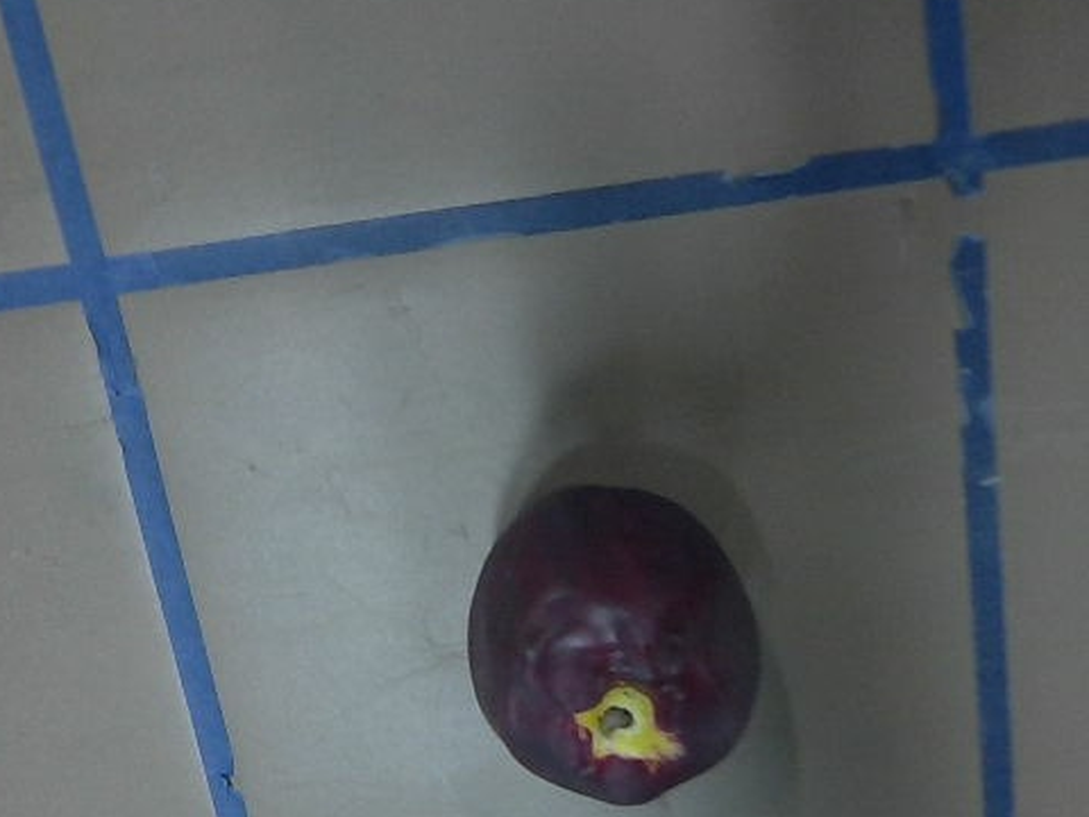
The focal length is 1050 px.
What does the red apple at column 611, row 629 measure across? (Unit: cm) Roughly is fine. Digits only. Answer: 7
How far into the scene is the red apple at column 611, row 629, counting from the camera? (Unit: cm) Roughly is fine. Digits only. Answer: 24
